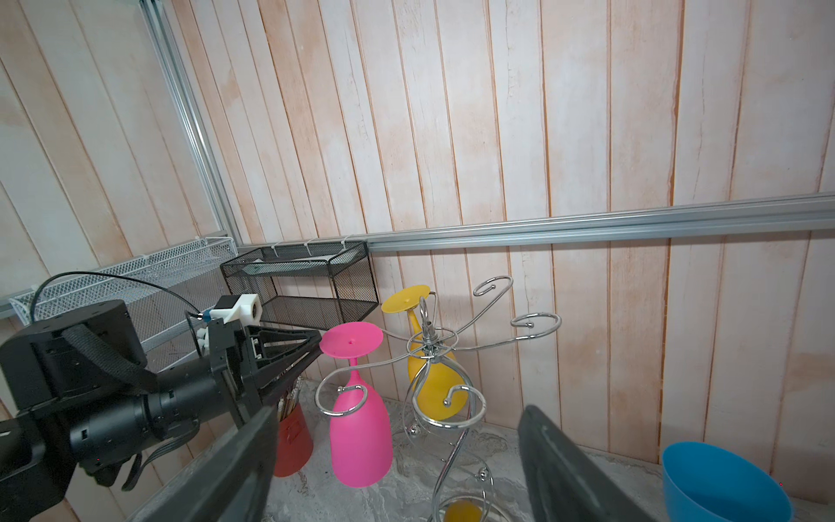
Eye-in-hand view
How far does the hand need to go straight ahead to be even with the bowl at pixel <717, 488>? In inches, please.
4.2 inches
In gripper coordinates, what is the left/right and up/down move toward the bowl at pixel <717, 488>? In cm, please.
34.2 centimeters to the right and 25.6 centimeters down
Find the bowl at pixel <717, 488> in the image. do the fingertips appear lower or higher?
higher
